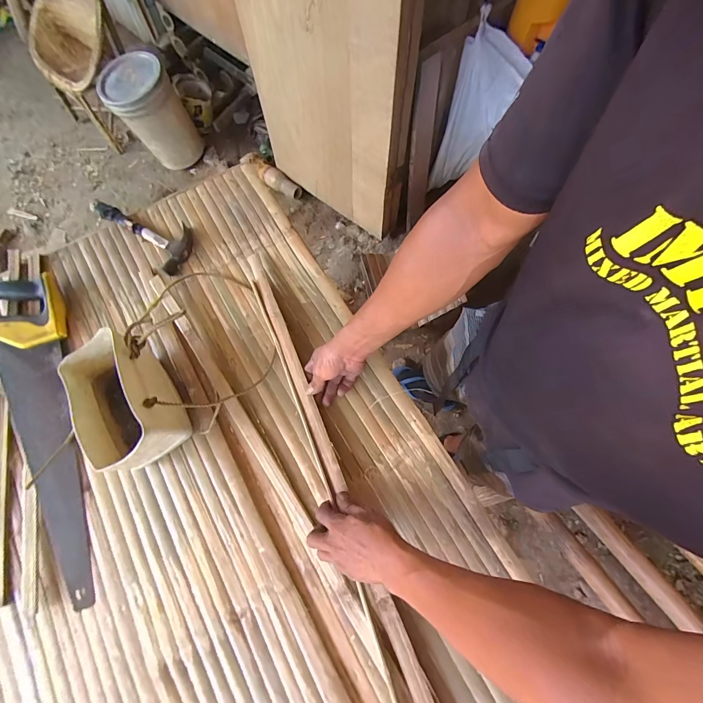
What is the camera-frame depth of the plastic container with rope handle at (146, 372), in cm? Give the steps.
Edges: (27, 488), (255, 287)
Real span parallel to the image plane ≈ 50.9 cm
Span in pixels = sqrt((255 - 27)^2 + (488 - 287)^2) = 304 px
Focal length ≈ 340 px
Depth = focal length * real span / span in pixels = 340 * 50.9 / 304 = 56.9 cm
